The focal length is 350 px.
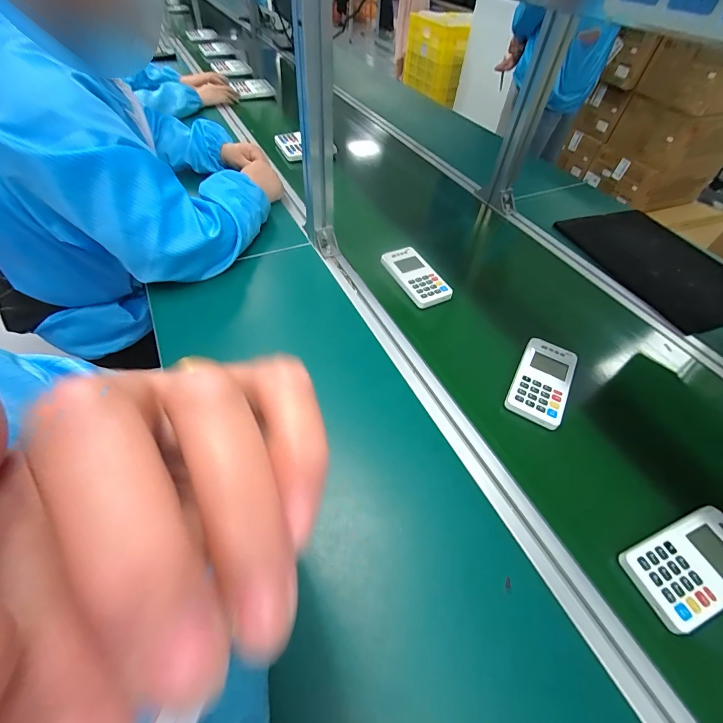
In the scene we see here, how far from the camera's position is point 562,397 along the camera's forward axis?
1.551 ft

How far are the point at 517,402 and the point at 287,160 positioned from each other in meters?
0.897

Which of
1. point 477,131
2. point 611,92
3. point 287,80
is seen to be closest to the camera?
point 477,131

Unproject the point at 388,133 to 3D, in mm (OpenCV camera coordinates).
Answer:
(85, -724, 1100)

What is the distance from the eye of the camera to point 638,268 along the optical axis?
79.9 cm

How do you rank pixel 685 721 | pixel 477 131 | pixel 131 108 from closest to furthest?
pixel 685 721
pixel 131 108
pixel 477 131

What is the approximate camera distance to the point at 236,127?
1.070 m

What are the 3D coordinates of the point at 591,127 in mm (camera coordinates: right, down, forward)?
(1227, -1249, 1852)

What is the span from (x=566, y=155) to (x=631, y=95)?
32.0 centimetres

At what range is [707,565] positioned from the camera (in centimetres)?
35.6

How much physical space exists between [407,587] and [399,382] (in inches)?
9.50

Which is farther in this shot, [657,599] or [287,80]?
[287,80]

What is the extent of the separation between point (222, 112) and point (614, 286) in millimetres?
1255

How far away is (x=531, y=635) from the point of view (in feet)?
1.036

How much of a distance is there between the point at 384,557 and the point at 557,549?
0.182 m

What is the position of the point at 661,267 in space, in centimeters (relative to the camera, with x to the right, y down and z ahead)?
(68.2, -21.4, 79.0)

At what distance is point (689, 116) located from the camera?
145.0 centimetres

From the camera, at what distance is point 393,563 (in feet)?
1.168

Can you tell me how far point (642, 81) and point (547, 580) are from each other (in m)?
2.189

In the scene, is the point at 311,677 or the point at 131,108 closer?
the point at 311,677

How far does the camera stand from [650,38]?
4.670 feet

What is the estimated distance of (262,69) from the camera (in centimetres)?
219.6

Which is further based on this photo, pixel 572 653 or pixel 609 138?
pixel 609 138
